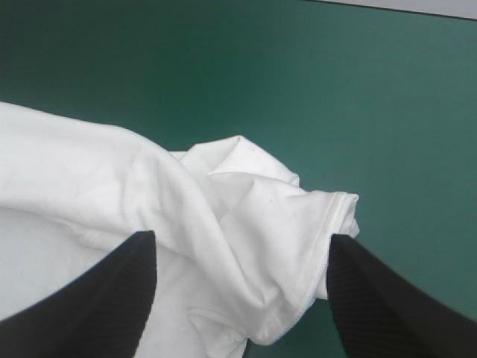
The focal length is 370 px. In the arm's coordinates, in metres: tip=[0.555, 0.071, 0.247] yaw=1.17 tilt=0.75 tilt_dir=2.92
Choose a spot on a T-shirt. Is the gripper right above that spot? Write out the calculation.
T-shirt: at (52, 231)
Going straight down, the gripper lands at: (273, 285)
Gap right in the image ~ -0.182 m
Gap up in the image ~ 0.041 m
Image right, in the arm's axes = (cos(yaw), sin(yaw)) = (cos(1.17), sin(1.17)) = (0.390, 0.921)
Image up, in the arm's axes = (-sin(yaw), cos(yaw)) = (-0.921, 0.390)
Move = gap right * image right + gap up * image up = -0.182 * (0.390, 0.921) + 0.041 * (-0.921, 0.390) = (-0.109, -0.152) m
New position = tip + move = (0.555, 0.071) + (-0.109, -0.152) = (0.446, -0.081) m
Length of the move = sqrt((-0.109)**2 + (-0.152)**2) = 0.187 m
Lined up (within 0.02 m)? 0.187 >= 0.02, so no
